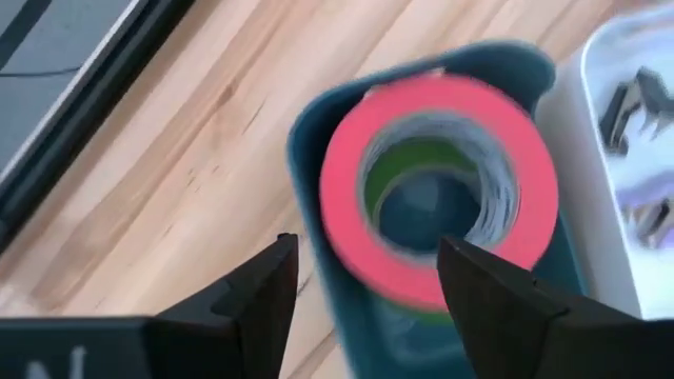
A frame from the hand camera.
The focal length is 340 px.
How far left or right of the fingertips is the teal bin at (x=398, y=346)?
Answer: Probably 3.2 centimetres to the right.
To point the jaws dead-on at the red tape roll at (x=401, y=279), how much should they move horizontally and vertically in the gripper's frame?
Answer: Aligning the claw with the red tape roll at (x=401, y=279) in gripper coordinates takes 2.0 centimetres to the right and 4.3 centimetres down.
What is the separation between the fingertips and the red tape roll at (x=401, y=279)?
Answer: The fingertips are 6.8 centimetres from the red tape roll at (x=401, y=279).
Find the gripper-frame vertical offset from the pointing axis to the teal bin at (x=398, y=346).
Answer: 13.4 centimetres down in the tool frame.
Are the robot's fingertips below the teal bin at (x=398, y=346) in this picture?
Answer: No.
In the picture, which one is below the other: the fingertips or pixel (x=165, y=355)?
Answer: In the picture, pixel (x=165, y=355) is below the fingertips.
